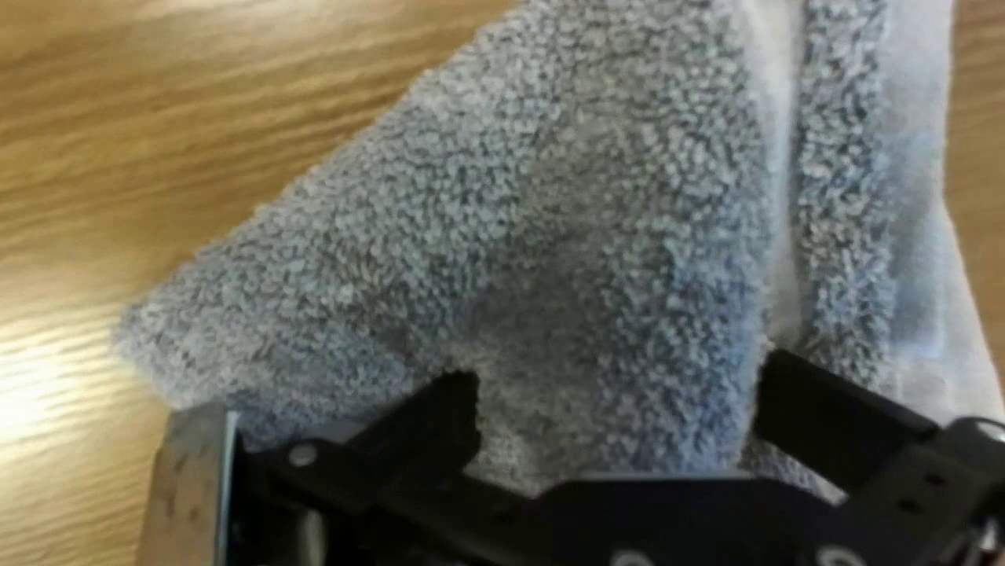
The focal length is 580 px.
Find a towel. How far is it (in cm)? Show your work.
Position in the image: (440, 203)
Edges: (204, 248), (958, 248)
Apparent span = 958 − 204 = 754 px
True span ≈ 17.0 cm
Distance = focal length × true span / apparent span = 580 × 17.0 / 754 = 13.1 cm
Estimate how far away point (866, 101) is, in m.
0.12
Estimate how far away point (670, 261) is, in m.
0.12
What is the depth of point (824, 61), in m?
0.12
